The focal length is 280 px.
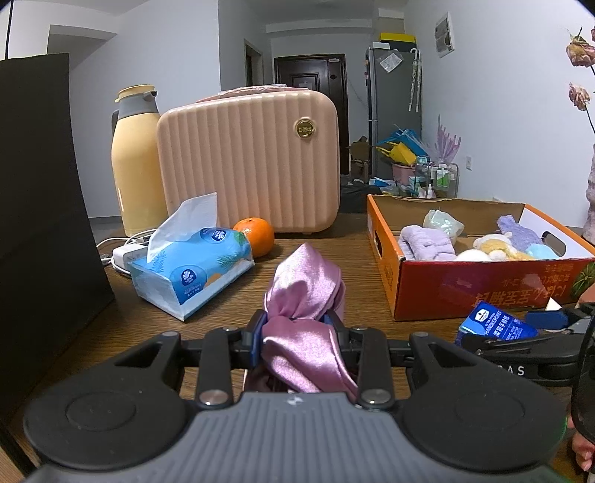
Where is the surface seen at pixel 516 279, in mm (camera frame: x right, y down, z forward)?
(229, 32, 222)

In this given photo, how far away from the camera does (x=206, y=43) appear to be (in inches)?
80.57

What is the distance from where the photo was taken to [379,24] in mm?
2632

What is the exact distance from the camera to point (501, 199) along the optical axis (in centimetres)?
118.7

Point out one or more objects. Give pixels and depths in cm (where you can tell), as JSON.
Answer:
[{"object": "blue tissue box", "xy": [193, 267], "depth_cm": 28.0}, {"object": "yellow thermos", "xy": [135, 160], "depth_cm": 44.1}, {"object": "pink satin cloth", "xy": [303, 286], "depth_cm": 14.4}, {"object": "pink ribbed case", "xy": [249, 160], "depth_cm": 40.8}, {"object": "black panel", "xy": [41, 208]}]

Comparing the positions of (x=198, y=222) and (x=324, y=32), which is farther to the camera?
(x=324, y=32)

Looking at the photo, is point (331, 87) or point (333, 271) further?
point (331, 87)

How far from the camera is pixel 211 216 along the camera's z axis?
347 mm

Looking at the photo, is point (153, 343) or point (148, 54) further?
point (148, 54)

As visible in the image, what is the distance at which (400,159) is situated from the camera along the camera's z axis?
236.1 cm

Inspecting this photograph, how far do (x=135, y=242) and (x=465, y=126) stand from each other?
2007mm

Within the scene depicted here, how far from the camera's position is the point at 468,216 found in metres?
0.419

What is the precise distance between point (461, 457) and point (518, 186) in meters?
1.470

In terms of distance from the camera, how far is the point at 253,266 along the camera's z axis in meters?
0.382

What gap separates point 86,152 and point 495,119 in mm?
4124

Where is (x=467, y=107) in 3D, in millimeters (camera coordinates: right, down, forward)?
(1161, -956, 1450)

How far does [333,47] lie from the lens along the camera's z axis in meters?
3.653

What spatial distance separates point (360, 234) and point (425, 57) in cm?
271.0
